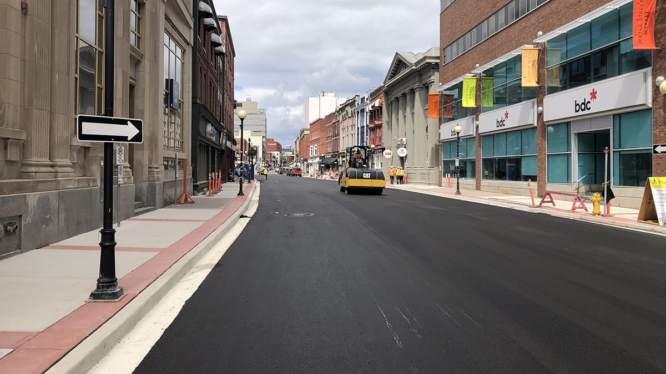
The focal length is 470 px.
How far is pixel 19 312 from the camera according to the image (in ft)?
16.1

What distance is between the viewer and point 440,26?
136ft

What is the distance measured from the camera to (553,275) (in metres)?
7.31

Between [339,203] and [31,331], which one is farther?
[339,203]

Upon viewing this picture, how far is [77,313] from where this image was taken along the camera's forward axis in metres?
4.82

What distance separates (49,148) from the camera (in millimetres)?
9094

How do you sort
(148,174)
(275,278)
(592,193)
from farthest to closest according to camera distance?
(592,193)
(148,174)
(275,278)

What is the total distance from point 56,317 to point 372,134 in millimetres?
63982

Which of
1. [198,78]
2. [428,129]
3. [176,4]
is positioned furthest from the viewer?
[428,129]

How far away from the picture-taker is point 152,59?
53.9 ft

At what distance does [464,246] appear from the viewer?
32.2 ft

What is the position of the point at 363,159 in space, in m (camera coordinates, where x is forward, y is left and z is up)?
(32.06, -2.06, 1.89)

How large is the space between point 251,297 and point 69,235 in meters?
5.62

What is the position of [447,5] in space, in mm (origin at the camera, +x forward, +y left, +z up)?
(40125, -9757, 15497)

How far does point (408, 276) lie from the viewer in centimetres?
714

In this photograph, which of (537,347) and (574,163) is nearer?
(537,347)

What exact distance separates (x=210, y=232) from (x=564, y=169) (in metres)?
19.3

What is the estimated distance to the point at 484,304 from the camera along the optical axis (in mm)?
5680

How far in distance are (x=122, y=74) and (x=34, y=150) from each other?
4829 millimetres

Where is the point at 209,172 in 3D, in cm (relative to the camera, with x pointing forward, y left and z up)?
(3231, 847, 103)

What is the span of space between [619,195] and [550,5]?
437 inches

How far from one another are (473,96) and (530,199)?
10888mm

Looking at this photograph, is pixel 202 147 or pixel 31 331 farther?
pixel 202 147
